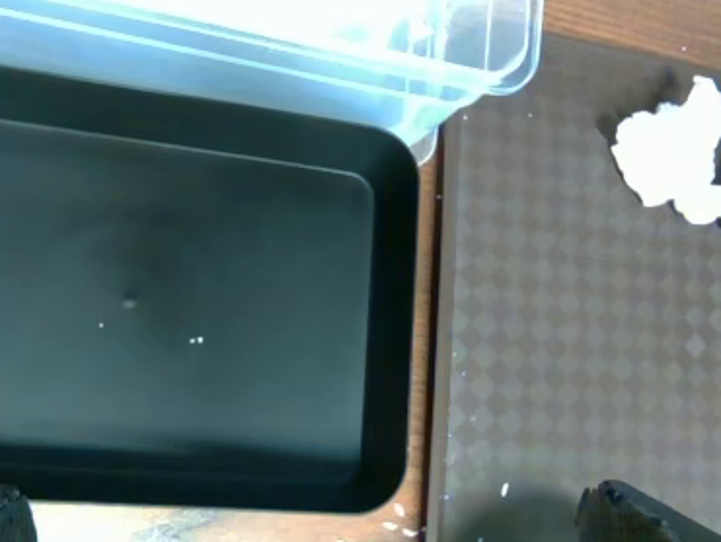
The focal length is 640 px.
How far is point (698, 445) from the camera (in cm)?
37.0
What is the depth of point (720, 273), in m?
0.392
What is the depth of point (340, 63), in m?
0.261
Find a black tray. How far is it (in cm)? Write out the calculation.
Pixel: (96, 283)
Endpoints: (72, 500), (91, 85)
Apparent size = √((91 - 72)² + (500 - 85)²) = 415 px
Real size ≈ 19.4 cm
Distance = focal length × real size / apparent size = 640 × 19.4 / 415 = 29.9 cm
